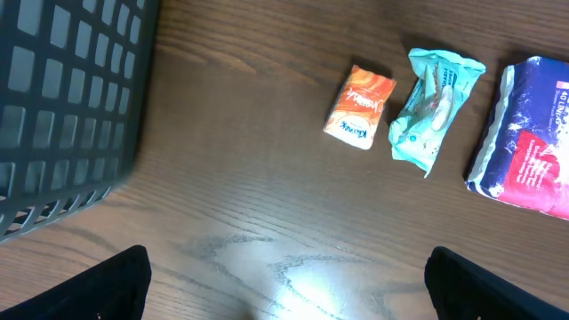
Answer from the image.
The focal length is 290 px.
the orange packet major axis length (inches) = 3
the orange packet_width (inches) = 2
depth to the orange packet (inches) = 11
